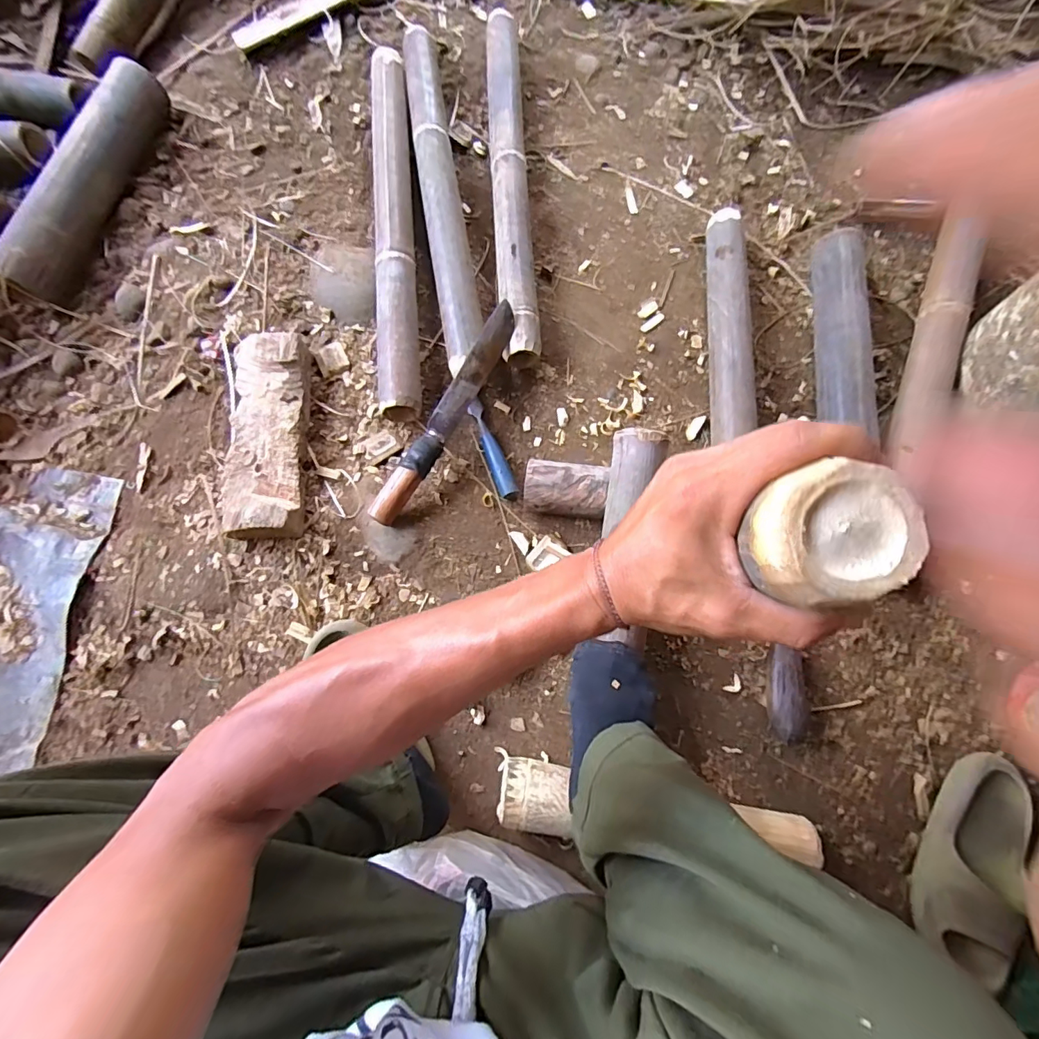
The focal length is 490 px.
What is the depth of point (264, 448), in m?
0.667
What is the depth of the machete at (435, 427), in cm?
67.2
